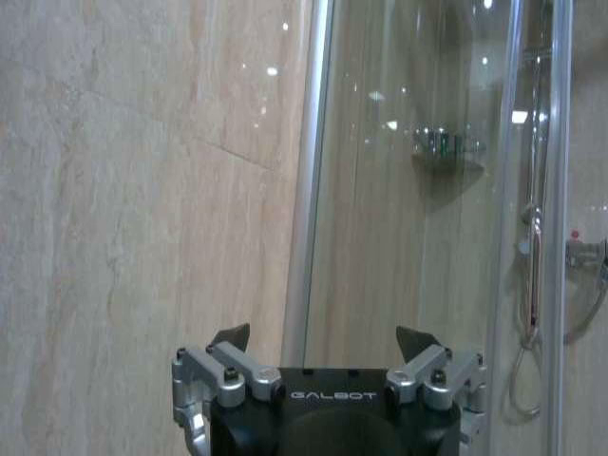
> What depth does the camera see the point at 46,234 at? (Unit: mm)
Around 351 mm.
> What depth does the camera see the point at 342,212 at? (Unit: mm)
Around 662 mm.
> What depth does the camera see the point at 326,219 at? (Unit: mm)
Around 690 mm.
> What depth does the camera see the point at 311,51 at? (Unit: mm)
Around 699 mm.
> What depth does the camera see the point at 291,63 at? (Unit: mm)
Around 656 mm.
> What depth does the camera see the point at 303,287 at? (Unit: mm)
Around 649 mm.
